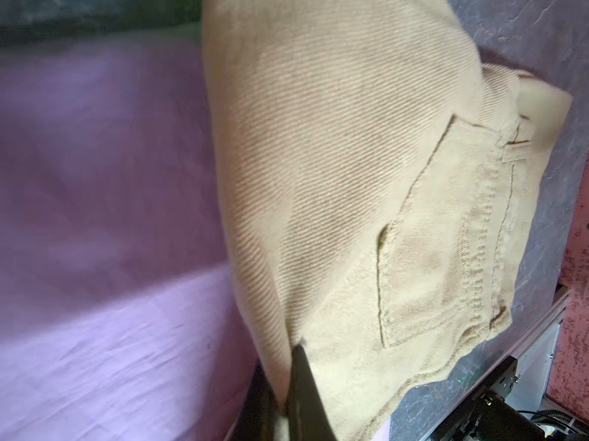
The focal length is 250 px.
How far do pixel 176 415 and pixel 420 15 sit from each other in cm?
19.0

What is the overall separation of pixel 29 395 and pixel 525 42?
40.0cm

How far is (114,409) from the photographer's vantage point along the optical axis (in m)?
0.102

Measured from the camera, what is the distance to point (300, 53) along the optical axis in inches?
2.77

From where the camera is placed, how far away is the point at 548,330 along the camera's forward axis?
498 millimetres

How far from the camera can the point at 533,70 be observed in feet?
0.828

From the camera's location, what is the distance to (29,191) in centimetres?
7.7

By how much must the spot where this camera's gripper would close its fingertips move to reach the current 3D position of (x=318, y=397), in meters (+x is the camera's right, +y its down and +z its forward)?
(0.012, -0.004, -0.027)

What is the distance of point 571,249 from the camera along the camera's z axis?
1.608 feet

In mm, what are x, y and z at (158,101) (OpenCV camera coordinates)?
(-51, -42, 89)

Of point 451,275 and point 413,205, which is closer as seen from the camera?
point 413,205

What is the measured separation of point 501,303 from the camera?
0.947 feet

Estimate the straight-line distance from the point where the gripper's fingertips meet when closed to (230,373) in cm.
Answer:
5.4

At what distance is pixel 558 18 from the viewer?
0.255 metres

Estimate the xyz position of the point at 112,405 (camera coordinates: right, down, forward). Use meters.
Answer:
(-0.077, 0.073, 0.101)

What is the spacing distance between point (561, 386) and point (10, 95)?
0.916 metres

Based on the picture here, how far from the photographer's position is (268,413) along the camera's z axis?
2.55 inches

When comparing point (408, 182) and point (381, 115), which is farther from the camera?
point (408, 182)

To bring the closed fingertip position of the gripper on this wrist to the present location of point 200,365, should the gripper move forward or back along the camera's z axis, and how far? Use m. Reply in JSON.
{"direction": "forward", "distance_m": 0.025}

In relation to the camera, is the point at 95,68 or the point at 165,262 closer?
the point at 95,68

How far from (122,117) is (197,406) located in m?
0.131

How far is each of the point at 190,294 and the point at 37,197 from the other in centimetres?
6.4

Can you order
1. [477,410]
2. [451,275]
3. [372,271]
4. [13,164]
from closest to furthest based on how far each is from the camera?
[13,164], [372,271], [451,275], [477,410]

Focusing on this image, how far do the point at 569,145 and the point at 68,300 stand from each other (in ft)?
1.719

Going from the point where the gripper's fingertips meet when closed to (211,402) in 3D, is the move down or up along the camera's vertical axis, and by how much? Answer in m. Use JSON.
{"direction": "down", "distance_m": 0.041}

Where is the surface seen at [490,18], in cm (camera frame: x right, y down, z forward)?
(15.3, -14.9, 20.2)

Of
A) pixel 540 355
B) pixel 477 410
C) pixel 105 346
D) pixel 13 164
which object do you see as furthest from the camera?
pixel 540 355
